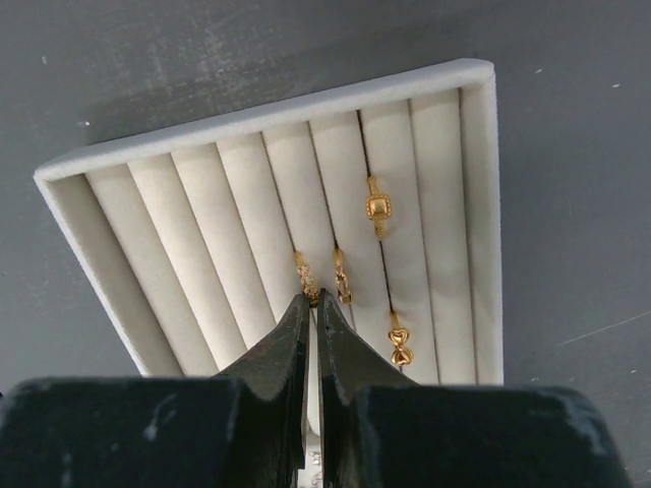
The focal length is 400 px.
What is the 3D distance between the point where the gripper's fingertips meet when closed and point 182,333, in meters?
0.06

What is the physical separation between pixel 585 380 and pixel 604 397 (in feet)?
0.06

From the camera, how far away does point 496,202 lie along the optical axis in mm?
123

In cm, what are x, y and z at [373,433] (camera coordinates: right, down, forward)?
(0.4, 1.5, 3.2)

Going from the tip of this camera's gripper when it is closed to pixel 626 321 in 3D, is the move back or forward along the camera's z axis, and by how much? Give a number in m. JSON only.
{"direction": "forward", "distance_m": 0.030}

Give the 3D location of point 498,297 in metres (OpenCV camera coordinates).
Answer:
(0.060, 0.017, 0.137)

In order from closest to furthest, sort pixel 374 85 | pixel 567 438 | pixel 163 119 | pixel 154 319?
pixel 567 438 < pixel 374 85 < pixel 163 119 < pixel 154 319

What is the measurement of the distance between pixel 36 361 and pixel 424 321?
0.17 metres

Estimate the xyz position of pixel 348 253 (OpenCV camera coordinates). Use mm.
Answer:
(8, 2, 145)

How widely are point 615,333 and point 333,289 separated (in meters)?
0.14

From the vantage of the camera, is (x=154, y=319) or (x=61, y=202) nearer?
(x=61, y=202)

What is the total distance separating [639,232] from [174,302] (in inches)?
7.33

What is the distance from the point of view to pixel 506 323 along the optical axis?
178mm

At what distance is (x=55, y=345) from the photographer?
0.581 ft

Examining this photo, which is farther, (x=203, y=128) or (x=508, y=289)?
(x=508, y=289)

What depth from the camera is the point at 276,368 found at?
0.08 metres

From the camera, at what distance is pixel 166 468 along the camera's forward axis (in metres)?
0.03

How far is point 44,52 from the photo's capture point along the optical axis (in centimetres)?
12.5

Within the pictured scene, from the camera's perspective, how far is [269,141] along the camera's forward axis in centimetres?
12.5

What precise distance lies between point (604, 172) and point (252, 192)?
13.0cm

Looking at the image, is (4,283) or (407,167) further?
(4,283)

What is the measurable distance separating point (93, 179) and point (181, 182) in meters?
0.03

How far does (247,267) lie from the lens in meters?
0.15

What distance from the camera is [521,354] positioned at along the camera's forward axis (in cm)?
18.6

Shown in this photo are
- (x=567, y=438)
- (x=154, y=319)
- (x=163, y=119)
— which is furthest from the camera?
(x=154, y=319)

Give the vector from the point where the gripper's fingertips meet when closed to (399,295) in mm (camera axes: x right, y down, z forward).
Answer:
(32, -2, 5)

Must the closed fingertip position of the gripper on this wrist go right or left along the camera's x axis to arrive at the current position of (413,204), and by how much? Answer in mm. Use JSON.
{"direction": "right", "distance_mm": 34}
